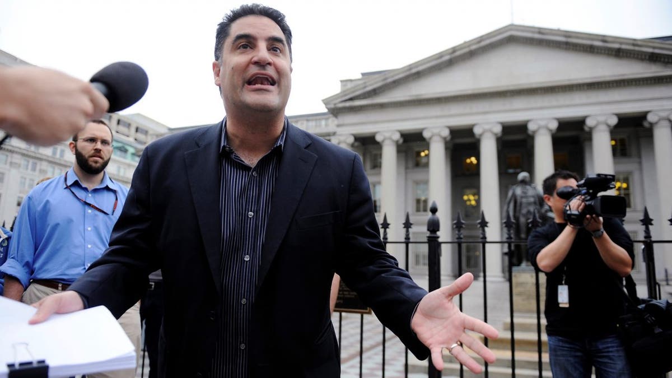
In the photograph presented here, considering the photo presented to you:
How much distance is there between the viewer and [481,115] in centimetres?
3103

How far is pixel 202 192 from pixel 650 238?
4.35 metres

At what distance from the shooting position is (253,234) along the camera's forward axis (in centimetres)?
197

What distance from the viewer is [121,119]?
6431 cm

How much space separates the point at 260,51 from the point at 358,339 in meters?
11.6

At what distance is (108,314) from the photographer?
1233 mm

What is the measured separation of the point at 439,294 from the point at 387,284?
0.30 m

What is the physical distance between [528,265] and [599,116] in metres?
19.9

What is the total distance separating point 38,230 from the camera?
141 inches

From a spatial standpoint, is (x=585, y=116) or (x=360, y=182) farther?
(x=585, y=116)

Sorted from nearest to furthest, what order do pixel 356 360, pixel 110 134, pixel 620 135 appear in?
pixel 110 134, pixel 356 360, pixel 620 135

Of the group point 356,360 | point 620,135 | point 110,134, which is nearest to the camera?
point 110,134

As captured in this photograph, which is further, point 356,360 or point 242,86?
point 356,360

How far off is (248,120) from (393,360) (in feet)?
28.7

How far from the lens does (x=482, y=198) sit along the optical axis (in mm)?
30438

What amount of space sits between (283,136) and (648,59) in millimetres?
34553

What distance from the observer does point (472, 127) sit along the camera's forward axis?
31.9 metres

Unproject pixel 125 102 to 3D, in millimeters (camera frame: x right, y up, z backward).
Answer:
(-618, 255, -1248)

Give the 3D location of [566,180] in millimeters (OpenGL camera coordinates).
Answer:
(2163, 79, -3982)

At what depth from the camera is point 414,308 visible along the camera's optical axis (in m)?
1.70

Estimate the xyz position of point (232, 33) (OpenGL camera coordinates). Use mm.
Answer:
(-527, 791, -2164)

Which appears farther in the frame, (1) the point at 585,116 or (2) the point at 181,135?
(1) the point at 585,116

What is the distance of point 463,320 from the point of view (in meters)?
1.57
